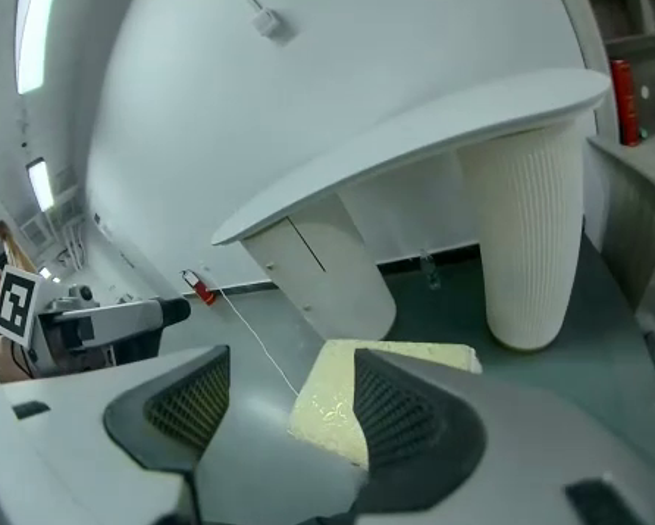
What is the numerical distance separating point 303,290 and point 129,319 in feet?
2.06

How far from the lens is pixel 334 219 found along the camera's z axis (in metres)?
0.70

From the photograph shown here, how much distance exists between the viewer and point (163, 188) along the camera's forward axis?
1.37 meters

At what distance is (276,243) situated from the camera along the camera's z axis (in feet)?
2.09

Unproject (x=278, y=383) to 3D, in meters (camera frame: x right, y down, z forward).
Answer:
(-0.235, 0.628, 1.061)

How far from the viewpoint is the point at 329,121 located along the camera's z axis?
809 mm

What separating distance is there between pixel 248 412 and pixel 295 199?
1.09m

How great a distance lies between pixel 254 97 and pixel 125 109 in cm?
117.2

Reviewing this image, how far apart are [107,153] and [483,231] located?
2.70 m

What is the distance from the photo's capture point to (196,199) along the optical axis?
133.6cm

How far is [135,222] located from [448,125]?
2.74 meters

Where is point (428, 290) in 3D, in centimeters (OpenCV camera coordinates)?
(47.9, 13.5, 104.1)

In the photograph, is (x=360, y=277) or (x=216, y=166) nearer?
(x=360, y=277)

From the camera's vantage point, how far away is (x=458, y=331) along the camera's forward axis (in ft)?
2.72

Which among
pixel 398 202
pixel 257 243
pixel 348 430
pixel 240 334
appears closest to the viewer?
pixel 348 430

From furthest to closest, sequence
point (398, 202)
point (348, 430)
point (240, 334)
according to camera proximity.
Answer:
point (240, 334)
point (398, 202)
point (348, 430)

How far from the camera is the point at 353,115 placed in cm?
77.1

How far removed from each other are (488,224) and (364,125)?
57.9 centimetres

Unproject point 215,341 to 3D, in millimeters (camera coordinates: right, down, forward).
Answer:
(-856, 642, 1549)

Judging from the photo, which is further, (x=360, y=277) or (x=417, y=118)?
(x=360, y=277)

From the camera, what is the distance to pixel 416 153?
0.34 meters

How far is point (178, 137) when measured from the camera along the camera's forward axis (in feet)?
3.40

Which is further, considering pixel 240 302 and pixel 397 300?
pixel 240 302
